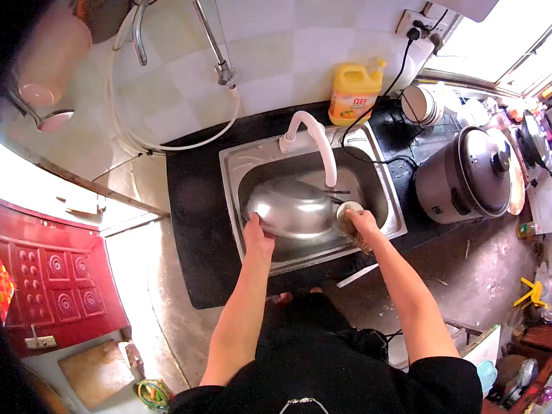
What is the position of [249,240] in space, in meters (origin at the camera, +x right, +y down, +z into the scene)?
(-0.057, 0.070, 0.441)

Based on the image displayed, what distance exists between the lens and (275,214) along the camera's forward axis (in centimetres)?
53.0

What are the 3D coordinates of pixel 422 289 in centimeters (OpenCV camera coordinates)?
(26.2, 15.5, 29.8)

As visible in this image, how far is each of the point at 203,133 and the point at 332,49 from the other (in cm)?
45.3

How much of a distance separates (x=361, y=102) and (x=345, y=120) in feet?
0.27

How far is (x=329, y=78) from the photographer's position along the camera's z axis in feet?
1.62

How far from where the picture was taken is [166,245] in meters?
1.32

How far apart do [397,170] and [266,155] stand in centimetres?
43.6

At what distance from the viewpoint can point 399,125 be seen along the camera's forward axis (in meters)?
0.65

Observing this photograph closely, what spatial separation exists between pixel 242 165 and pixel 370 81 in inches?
18.01

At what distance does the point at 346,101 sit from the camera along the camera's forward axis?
541 millimetres

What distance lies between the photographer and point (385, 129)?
65.5 cm

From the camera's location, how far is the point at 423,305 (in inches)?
10.82

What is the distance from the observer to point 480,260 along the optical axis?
1036mm

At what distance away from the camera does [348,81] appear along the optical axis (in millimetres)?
487

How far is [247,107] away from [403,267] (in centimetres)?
61.1

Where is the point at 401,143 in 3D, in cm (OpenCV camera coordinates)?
(44.7, -23.2, 64.2)
